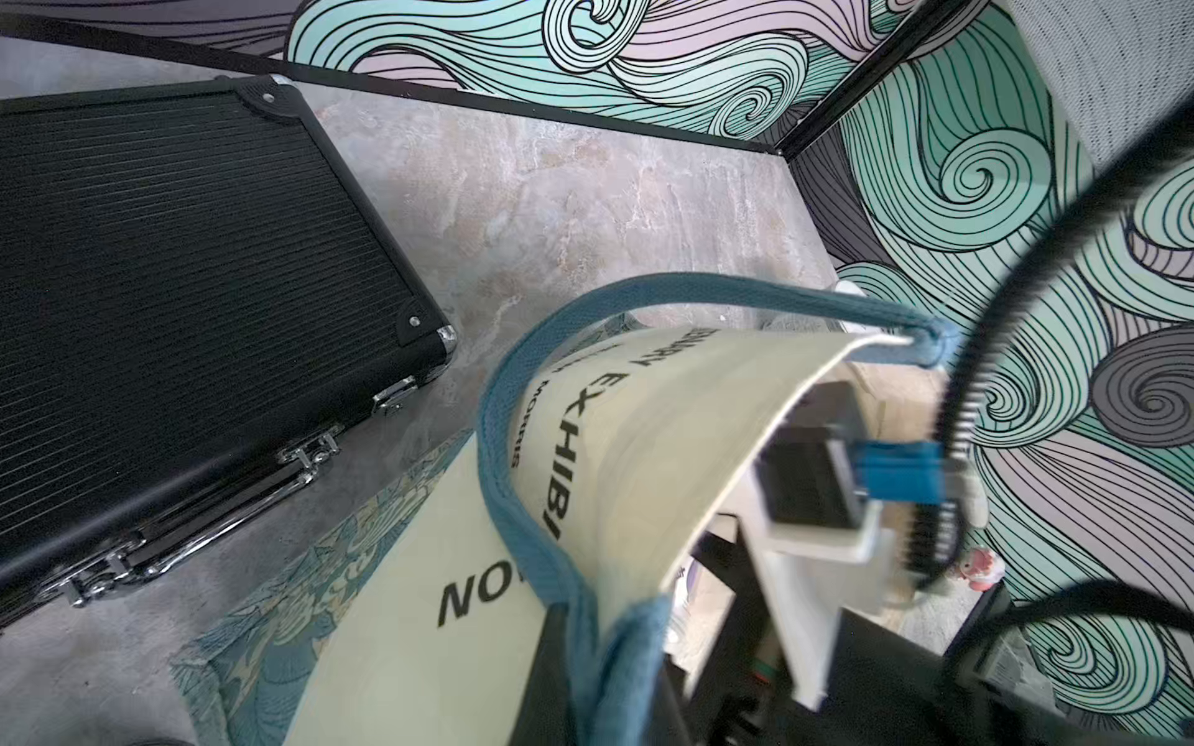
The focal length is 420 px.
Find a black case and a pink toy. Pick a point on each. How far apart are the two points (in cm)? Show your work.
Black case: pixel (221, 314), depth: about 21.9 cm
Pink toy: pixel (980, 566), depth: about 53.8 cm
Gap in the image plane: about 74.4 cm
Depth gap = 53.8 - 21.9 = 31.9 cm
Distance = sqrt(gap in the image plane^2 + depth gap^2) = sqrt(74.4^2 + 31.9^2) = 81.0 cm
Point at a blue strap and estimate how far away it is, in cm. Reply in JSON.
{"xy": [611, 674], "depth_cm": 7.1}
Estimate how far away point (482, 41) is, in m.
0.41
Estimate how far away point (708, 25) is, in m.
0.49
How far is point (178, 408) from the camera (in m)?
0.20
